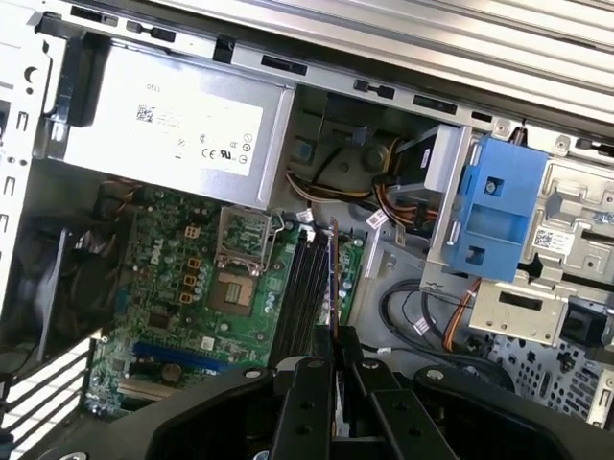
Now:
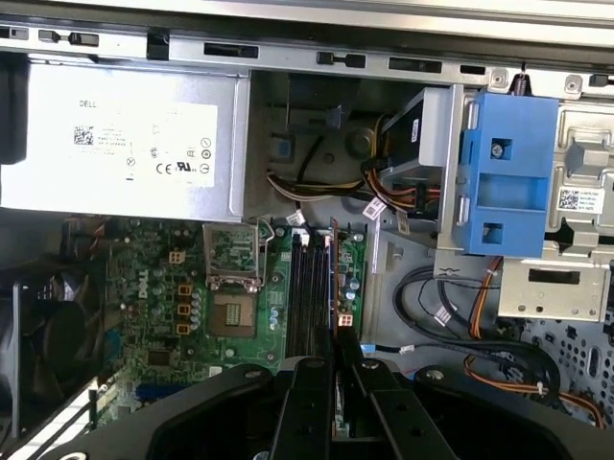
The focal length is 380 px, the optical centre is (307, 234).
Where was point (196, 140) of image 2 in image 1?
[240, 134]
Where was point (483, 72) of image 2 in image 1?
[489, 120]
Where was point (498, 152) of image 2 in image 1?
[491, 189]
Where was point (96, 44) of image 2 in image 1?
[172, 40]
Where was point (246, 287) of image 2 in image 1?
[249, 270]
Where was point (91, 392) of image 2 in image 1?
[92, 341]
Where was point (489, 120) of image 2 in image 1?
[488, 160]
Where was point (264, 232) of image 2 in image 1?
[274, 223]
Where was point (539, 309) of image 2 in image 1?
[504, 326]
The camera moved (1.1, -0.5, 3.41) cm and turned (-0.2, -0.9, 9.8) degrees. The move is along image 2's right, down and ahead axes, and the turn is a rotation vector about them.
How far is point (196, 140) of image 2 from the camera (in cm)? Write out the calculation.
Match in image 1: (240, 134)
Lens distortion: small
With the camera's turn undone = (240, 134) rotated by (0.2, 0.9, -9.8) degrees = (230, 145)
Parallax in x = 230 − 196 = 34 px
Pixels from centre = 230 − 307 = -77 px
Depth = (focal length × move right − pixels from centre × move ahead) ÷ parallax = (380 × 1.1 − (-77) × 3.41) ÷ 34 = (418 − (-262.57)) ÷ 34 = 680.57 ÷ 34 = 20.0 cm
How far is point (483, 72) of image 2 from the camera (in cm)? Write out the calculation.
Match in image 1: (489, 120)
Lens distortion: small
With the camera's turn undone = (489, 120) rotated by (0.2, 0.9, -9.8) degrees = (474, 88)
Parallax in y = 88 − 72 = 16 px
Pixels from centre = 88 − 234 = -146 px
Depth = (focal length × move down − pixels from centre × move ahead) ÷ parallax = (380 × (-0.5) − (-146) × 3.41) ÷ 16 = (-190 − (-497.86)) ÷ 16 = 307.86 ÷ 16 = 19.2 cm
